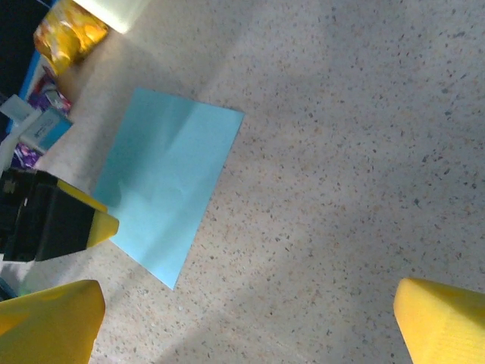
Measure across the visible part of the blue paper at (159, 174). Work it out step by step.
Actual size: about 19.4 cm
Edge pixels: (128, 253), (190, 100)
Size in the image = sqrt((190 - 128)^2 + (253 - 100)^2) = 165 px
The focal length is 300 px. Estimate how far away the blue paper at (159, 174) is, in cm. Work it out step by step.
Distance from the camera = focal length * actual size / size in the image = 300 * 19.4 / 165 = 35.3 cm
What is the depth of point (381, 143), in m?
0.230
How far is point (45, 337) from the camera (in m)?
0.069
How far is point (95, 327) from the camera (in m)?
0.092
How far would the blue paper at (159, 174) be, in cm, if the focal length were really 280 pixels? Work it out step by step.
Distance from the camera = focal length * actual size / size in the image = 280 * 19.4 / 165 = 32.9 cm
